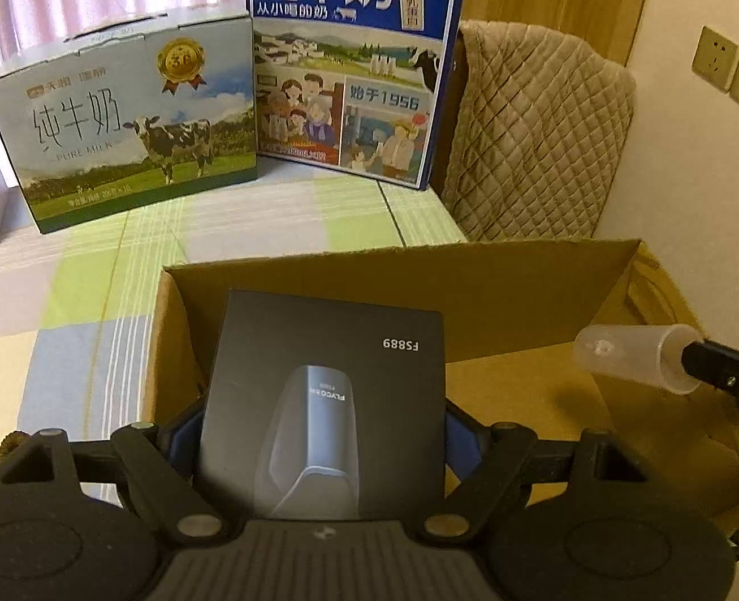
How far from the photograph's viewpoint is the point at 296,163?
1.569ft

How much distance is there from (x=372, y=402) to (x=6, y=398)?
31.7 centimetres

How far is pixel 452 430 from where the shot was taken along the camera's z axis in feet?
0.379

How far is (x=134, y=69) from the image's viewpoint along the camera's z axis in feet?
1.013

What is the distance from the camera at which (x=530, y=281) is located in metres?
0.267

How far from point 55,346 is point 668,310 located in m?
0.470

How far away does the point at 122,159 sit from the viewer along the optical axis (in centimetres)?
36.5

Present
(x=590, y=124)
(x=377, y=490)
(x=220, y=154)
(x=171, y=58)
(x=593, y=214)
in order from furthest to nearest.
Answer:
(x=593, y=214) > (x=590, y=124) > (x=220, y=154) > (x=171, y=58) > (x=377, y=490)

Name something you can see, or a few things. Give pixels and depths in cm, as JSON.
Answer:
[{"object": "pale milk case", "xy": [128, 124], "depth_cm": 34.5}, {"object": "open cardboard carton", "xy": [393, 271], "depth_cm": 22.9}, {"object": "black shaver box", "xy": [325, 390], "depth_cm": 11.2}, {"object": "counter", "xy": [26, 327], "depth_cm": 28.2}, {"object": "taller blue milk case", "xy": [354, 61], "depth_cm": 37.1}]

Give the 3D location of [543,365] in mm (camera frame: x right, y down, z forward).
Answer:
(143, 52, 324)

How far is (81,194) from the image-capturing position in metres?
0.361

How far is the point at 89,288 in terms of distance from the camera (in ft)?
1.057

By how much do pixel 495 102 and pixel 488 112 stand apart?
1.7cm

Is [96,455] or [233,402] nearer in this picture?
[96,455]

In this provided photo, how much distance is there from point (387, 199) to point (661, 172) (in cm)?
41.7

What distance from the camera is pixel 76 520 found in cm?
4.9

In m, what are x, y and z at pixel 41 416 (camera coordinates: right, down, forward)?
(-0.241, 0.086, 0.237)

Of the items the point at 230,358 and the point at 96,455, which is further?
the point at 230,358
